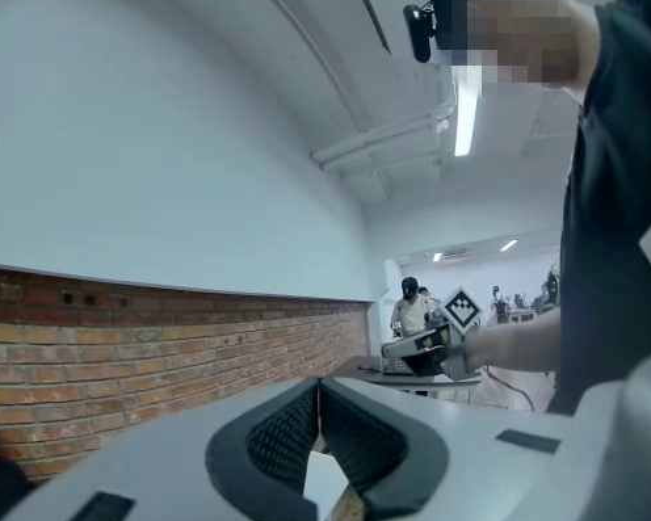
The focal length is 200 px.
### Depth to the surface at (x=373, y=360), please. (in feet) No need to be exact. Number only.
6

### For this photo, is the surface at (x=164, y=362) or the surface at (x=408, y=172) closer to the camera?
surface at (x=164, y=362)

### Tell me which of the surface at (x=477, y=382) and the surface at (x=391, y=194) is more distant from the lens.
surface at (x=391, y=194)

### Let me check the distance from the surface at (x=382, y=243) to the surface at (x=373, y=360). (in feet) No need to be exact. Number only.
6

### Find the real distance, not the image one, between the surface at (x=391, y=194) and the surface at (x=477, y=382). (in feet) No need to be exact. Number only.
10

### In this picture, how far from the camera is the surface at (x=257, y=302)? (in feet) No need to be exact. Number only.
4

